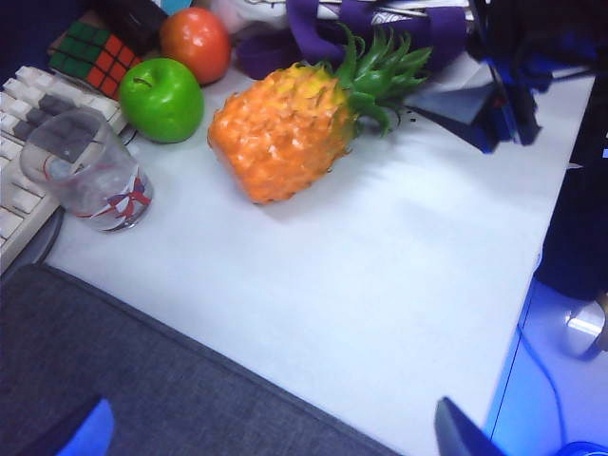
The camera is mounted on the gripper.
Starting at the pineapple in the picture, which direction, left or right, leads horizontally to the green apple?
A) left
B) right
A)
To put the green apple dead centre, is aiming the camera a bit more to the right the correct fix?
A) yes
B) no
B)
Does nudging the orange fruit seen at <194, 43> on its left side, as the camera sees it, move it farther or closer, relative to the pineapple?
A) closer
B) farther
A)
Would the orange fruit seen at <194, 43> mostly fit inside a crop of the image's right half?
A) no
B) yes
A)
